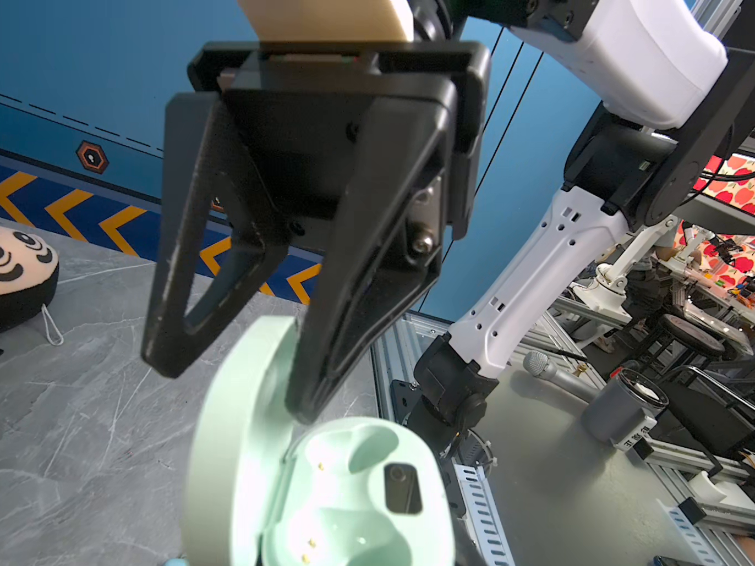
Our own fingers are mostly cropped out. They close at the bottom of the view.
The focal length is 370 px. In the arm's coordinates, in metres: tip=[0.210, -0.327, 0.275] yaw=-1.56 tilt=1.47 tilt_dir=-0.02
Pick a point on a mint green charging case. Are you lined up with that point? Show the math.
Mint green charging case: at (285, 505)
Spot straight below the gripper: (355, 536)
Gap right in the picture: about -0.021 m
Gap up in the picture: about -0.005 m (measured parallel to the ground, though from here the point appears above the landing spot)
Picture right, in the arm's axes = (cos(yaw), sin(yaw)) = (cos(-1.56), sin(-1.56)) = (0.011, -1.000)
Picture up, in the arm's axes = (-sin(yaw), cos(yaw)) = (1.000, 0.011)
Move = gap right * picture right + gap up * picture up = -0.021 * (0.011, -1.000) + (-0.005) * (1.000, 0.011) = (-0.005, 0.021) m
New position = tip + move = (0.210, -0.327) + (-0.005, 0.021) = (0.205, -0.306) m
Length of the move = sqrt((-0.005)^2 + 0.021^2) = 0.022 m
Lined up (within 0.02 m)? 0.022 >= 0.02, so no
